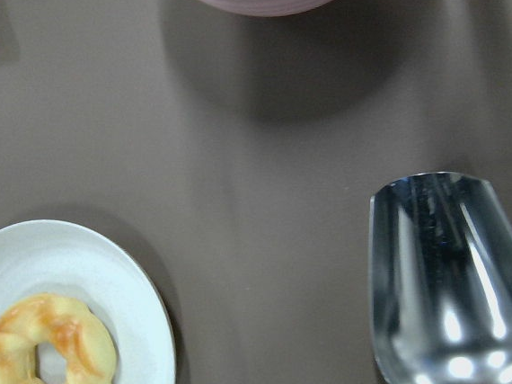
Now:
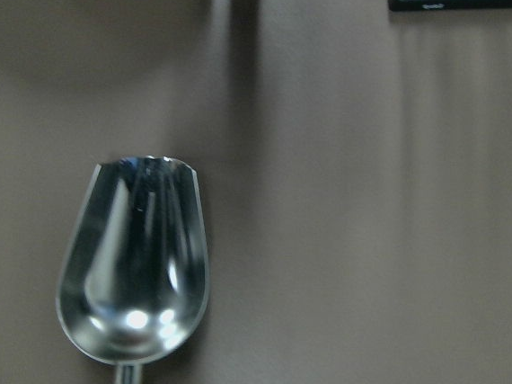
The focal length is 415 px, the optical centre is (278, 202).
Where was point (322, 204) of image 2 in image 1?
out of view
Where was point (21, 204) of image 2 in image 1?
[286, 253]
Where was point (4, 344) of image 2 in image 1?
out of view
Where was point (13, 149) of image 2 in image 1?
[265, 197]
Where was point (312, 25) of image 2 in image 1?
out of view
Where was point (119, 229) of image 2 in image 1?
[414, 265]
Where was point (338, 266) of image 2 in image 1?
out of view
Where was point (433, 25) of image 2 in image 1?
out of view
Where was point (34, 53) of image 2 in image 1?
[264, 90]
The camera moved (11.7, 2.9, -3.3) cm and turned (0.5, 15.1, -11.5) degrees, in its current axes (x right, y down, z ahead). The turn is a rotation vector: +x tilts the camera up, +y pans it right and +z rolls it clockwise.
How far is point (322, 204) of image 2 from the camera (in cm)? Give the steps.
In image 1: out of view, so can't triangulate
Estimated depth ≈ 33.0 cm
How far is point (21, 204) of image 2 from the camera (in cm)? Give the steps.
In image 1: (286, 253)
Lens distortion: small
Corrected for the turn = (286, 253) rotated by (-0.5, -15.1, 11.5) degrees = (164, 248)
Parallax in x = 164 - 21 = 143 px
Pixels from centre = 164 - 278 = -114 px
Depth = (focal length · move right - pixels from centre · move ahead) / parallax = (415 · 11.7 - (-114) · (-3.3)) / 143 = (4855.5 - 376.2) / 143 = 4479.3 / 143 = 31.3 cm
